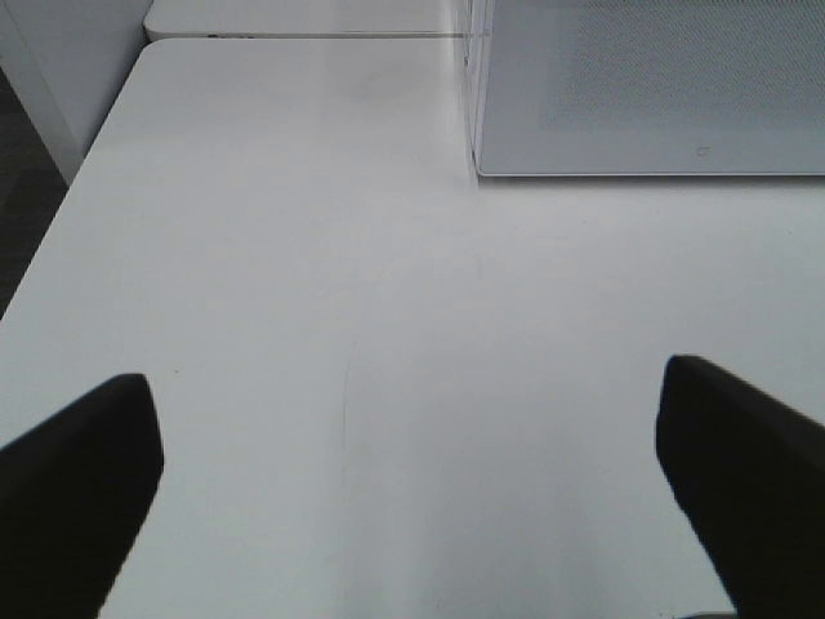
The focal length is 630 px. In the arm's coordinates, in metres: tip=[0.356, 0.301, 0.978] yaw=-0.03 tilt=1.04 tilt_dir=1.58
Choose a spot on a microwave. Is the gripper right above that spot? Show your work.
Microwave: pixel (585, 87)
Spot straight below the gripper: below the image
Error right in the image ~ 0.120 m
Error up in the image ~ 0.347 m
Image right, in the arm's axes = (cos(yaw), sin(yaw)) = (cos(-0.03), sin(-0.03)) = (1.000, -0.030)
Image up, in the arm's axes = (-sin(yaw), cos(yaw)) = (0.030, 1.000)
Move = error right * image right + error up * image up = 0.120 * (1.000, -0.030) + 0.347 * (0.030, 1.000) = (0.130, 0.343) m
Goal = tip + move = (0.356, 0.301) + (0.130, 0.343) = (0.486, 0.644) m
Length of the move = sqrt(0.130**2 + 0.343**2) = 0.367 m
Lined up (within 0.02 m)? 0.367 >= 0.02, so no
